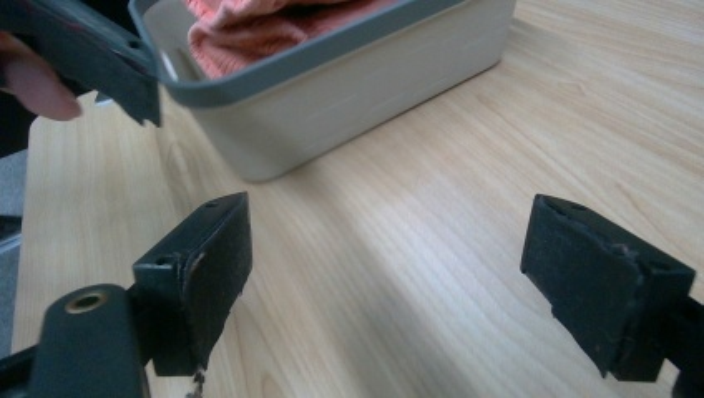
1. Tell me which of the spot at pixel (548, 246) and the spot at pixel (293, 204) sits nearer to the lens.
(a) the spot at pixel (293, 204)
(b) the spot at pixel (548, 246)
b
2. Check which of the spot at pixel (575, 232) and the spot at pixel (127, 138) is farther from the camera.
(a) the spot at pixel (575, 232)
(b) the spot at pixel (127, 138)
b
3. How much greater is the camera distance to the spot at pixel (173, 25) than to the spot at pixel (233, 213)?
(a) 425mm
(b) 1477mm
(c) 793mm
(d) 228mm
d
